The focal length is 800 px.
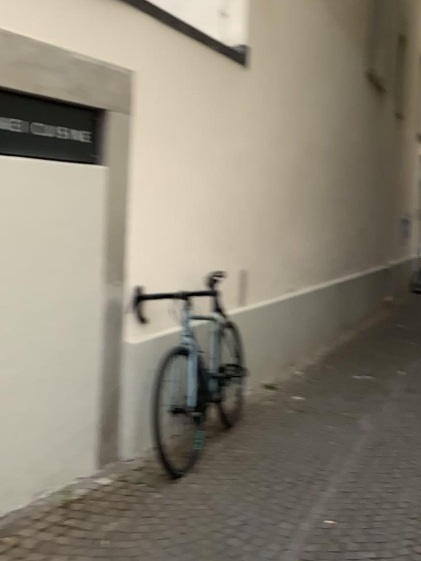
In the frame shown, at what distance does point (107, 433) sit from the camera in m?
4.45

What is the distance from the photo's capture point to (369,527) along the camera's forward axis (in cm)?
370

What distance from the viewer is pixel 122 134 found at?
4.28m

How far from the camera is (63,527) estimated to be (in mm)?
3577

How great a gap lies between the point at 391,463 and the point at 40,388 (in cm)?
202

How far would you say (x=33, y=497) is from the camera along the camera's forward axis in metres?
3.88

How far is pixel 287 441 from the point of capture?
4992 mm

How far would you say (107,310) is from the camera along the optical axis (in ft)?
14.3

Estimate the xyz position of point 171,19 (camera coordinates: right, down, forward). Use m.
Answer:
(-0.24, -1.56, 4.76)

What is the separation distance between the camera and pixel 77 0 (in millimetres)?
3876

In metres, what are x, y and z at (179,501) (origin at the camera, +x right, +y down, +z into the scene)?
(-0.15, 1.06, 3.96)

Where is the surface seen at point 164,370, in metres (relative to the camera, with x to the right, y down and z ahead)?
(-0.28, 0.54, 4.92)

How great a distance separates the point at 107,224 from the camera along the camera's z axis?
14.1 feet
